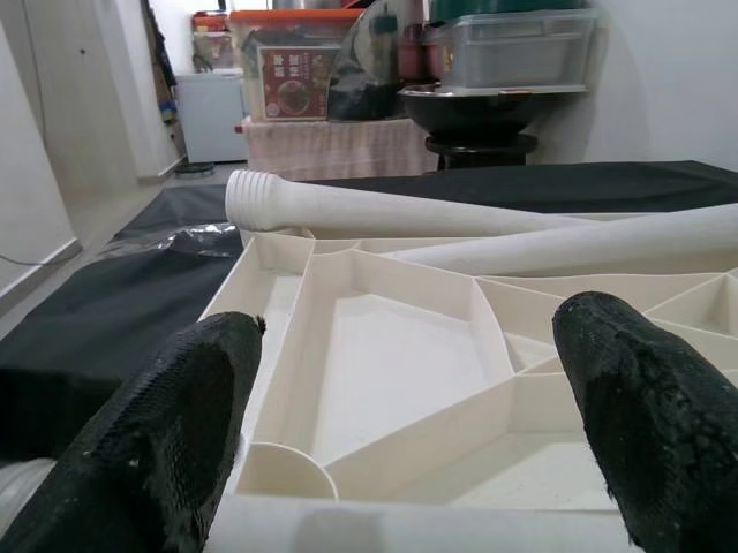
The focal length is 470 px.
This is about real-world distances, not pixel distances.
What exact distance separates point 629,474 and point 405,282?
249mm

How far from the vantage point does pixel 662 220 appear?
319 mm

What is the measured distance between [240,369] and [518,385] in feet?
0.51

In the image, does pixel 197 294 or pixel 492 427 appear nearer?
pixel 492 427

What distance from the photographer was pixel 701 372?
6.6 cm

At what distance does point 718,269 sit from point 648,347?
307 millimetres

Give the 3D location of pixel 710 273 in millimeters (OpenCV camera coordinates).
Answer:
(213, 0, 296)

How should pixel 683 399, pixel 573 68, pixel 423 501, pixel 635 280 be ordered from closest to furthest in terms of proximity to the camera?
pixel 683 399
pixel 423 501
pixel 635 280
pixel 573 68

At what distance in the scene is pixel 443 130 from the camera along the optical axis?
3.407 feet

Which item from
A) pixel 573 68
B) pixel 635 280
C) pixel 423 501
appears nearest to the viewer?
pixel 423 501

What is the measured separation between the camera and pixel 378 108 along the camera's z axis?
4.201ft

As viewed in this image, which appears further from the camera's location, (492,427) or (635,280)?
(635,280)

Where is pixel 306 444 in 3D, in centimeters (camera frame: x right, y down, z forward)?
(-2.9, 7.5, 20.7)

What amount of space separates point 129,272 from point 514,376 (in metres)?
0.32

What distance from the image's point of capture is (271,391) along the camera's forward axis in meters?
0.21

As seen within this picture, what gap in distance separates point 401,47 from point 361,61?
0.13 m

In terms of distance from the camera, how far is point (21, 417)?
0.24 m

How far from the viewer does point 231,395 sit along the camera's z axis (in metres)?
0.08

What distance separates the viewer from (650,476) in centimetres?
6.8

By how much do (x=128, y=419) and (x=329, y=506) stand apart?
0.11 m

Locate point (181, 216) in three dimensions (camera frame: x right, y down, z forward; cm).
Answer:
(-20.8, -6.3, 51.4)

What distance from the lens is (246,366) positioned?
0.296 ft

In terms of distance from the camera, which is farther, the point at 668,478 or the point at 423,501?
the point at 423,501
